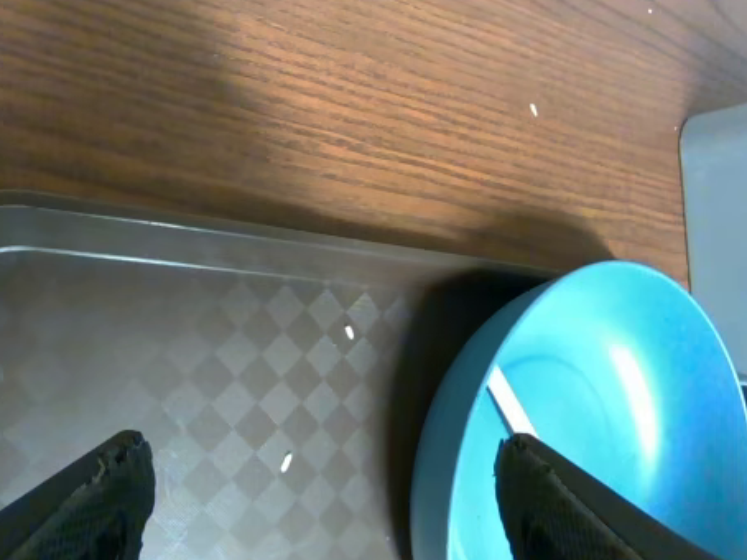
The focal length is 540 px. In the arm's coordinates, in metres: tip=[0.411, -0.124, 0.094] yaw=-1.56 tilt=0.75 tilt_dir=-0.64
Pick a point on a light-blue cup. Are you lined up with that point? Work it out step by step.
Light-blue cup: pixel (606, 348)
Spot straight below the gripper: (173, 401)
Gap right in the picture ≈ 0.216 m
Gap up in the picture ≈ 0.018 m
Picture right, in the arm's axes = (cos(yaw), sin(yaw)) = (cos(-1.56), sin(-1.56)) = (0.011, -1.000)
Picture up, in the arm's axes = (-sin(yaw), cos(yaw)) = (1.000, 0.011)
Move = gap right × picture right + gap up × picture up = 0.216 × (0.011, -1.000) + 0.018 × (1.000, 0.011) = (0.020, -0.216) m
Goal = tip + move = (0.411, -0.124) + (0.020, -0.216) = (0.431, -0.340) m
Length of the move = √(0.020² + (-0.216)²) = 0.217 m
Lined up (within 0.02 m)? 0.217 ≥ 0.02, so no
